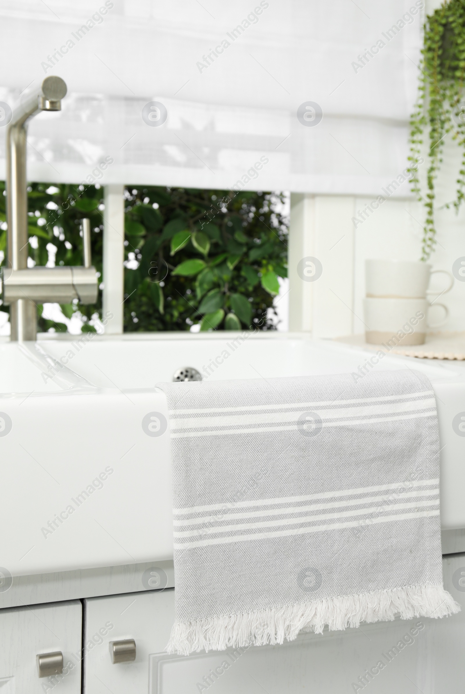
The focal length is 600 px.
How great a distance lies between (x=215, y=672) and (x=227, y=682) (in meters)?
0.02

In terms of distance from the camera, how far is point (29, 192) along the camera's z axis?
1354mm

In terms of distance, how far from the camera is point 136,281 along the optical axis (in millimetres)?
1567

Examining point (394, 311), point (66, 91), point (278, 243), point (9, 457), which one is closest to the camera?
point (9, 457)

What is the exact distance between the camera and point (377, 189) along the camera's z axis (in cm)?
117

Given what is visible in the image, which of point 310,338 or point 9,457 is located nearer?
point 9,457

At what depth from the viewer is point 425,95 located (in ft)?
3.82

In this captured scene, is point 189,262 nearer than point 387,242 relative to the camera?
No

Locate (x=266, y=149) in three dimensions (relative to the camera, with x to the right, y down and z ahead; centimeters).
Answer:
(6, -36, 111)

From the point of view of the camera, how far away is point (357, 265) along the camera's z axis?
119cm

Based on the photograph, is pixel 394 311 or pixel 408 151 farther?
pixel 408 151

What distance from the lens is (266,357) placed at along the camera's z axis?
40.2 inches

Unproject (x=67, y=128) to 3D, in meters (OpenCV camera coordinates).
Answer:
(-0.28, -0.36, 1.00)

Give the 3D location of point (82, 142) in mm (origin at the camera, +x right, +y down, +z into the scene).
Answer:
(-253, -343, 1007)

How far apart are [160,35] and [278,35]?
0.22 meters

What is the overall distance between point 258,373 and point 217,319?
0.50 metres

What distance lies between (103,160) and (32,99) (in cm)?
22

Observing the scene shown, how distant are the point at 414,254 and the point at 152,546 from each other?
0.94 meters

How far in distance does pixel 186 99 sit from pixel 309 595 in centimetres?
85

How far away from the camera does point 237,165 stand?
3.59 ft

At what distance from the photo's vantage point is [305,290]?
1191 mm

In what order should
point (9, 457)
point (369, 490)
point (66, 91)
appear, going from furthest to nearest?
1. point (66, 91)
2. point (369, 490)
3. point (9, 457)

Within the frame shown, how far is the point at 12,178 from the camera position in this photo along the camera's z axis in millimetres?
893
